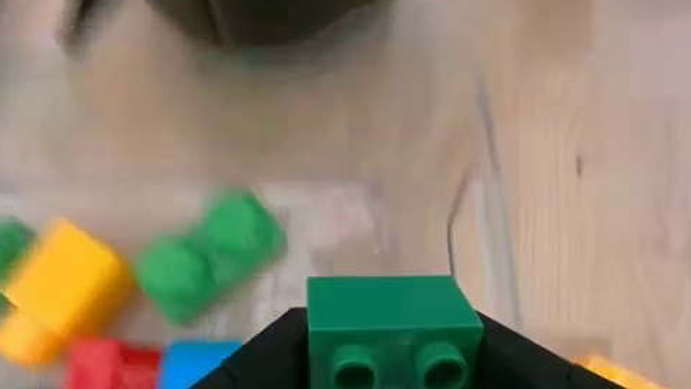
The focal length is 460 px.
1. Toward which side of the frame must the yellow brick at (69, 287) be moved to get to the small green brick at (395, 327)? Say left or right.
right
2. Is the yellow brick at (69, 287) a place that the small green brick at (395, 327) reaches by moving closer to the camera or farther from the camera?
farther
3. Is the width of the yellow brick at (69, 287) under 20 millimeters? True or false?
false
